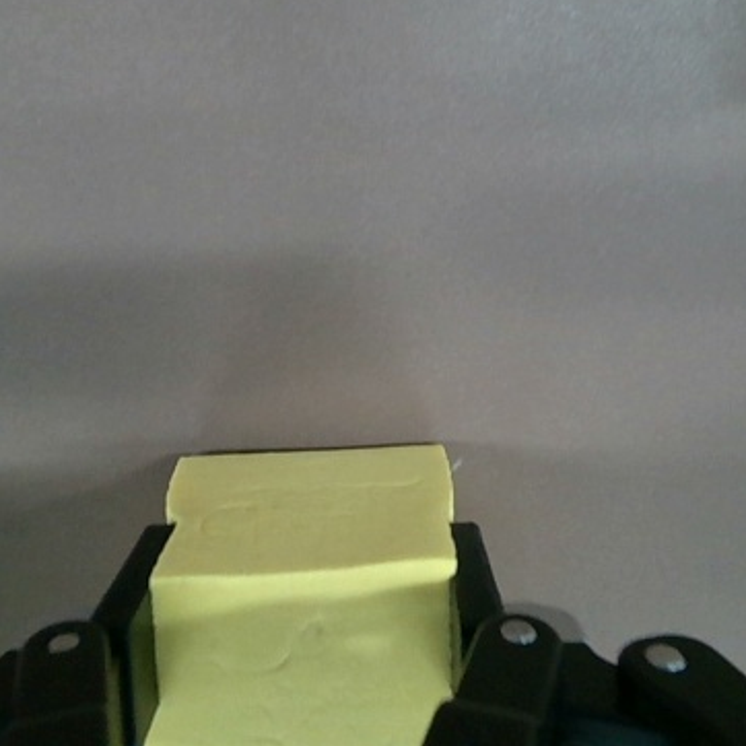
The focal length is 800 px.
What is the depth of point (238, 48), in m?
0.175
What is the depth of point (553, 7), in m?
0.174
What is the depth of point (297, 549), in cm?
13.5
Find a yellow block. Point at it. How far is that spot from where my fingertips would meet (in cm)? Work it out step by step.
Where the fingertips would meet: at (311, 561), depth ≈ 16.4 cm
Yellow block: at (306, 567), depth ≈ 12.9 cm
Forward = object depth − fingertip depth = 12.9 − 16.4 = -3.5 cm
Right of the fingertips ≈ 0.2 cm
Down from the fingertips ≈ -1.2 cm
Distance = √(forward² + right² + down²) = √((-3.5)² + 0.2² + (-1.2)²) = 3.7 cm
